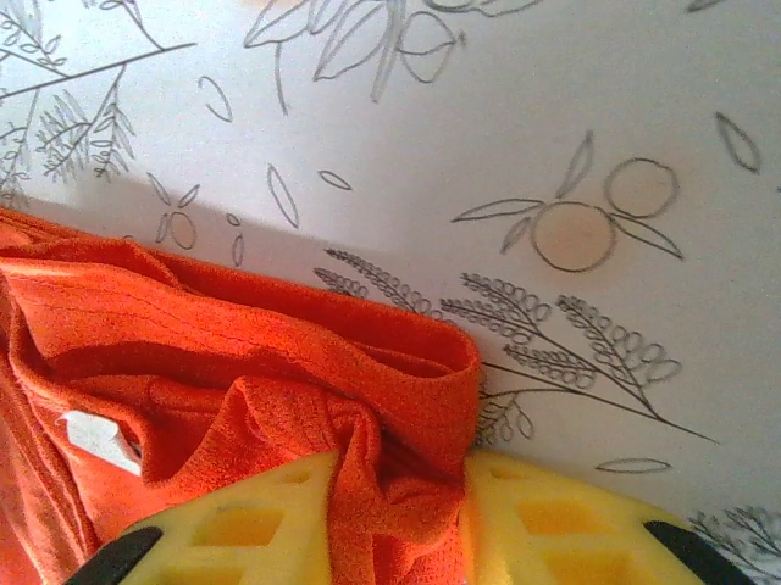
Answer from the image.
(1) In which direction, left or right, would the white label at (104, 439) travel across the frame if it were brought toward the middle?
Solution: right
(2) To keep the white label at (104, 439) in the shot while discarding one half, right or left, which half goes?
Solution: right
